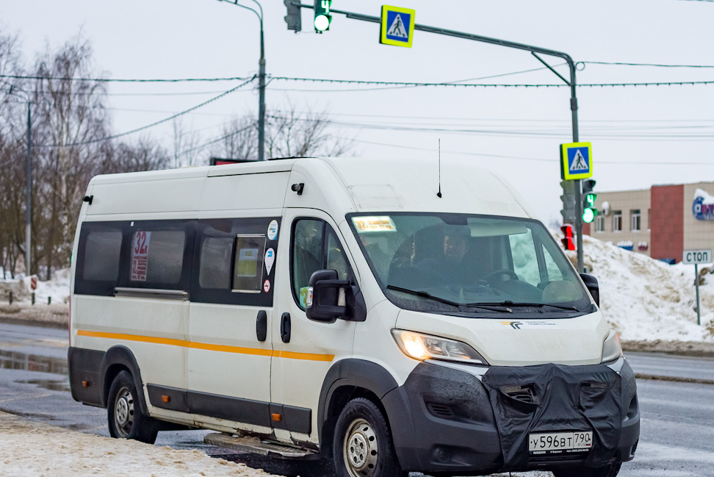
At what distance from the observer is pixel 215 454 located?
33.5 feet

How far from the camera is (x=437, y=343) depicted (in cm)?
722

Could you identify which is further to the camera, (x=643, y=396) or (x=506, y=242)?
(x=643, y=396)

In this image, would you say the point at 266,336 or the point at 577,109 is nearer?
the point at 266,336

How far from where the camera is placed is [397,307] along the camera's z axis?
7.50 metres

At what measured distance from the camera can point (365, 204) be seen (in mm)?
8278

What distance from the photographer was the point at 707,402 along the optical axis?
14.1 meters

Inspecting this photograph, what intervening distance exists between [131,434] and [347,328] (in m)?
3.54

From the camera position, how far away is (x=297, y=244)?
28.2 ft

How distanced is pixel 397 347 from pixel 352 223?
118cm

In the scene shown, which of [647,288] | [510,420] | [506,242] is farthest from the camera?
[647,288]

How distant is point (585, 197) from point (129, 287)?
16122 mm

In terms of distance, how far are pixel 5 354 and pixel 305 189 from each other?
1538 centimetres

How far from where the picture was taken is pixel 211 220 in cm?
969

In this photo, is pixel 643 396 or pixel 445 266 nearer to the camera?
pixel 445 266

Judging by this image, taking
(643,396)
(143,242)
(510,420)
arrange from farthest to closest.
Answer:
(643,396)
(143,242)
(510,420)

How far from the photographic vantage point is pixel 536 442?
7160mm

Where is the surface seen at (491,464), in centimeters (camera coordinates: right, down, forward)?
(87, 146, 711)

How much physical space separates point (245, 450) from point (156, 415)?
893 mm

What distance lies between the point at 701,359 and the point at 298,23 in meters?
11.5

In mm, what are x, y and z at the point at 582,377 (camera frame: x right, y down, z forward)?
(1524, 940, 7413)

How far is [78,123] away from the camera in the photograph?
198 feet

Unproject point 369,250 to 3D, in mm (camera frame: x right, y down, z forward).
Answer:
(94, 90, 7951)
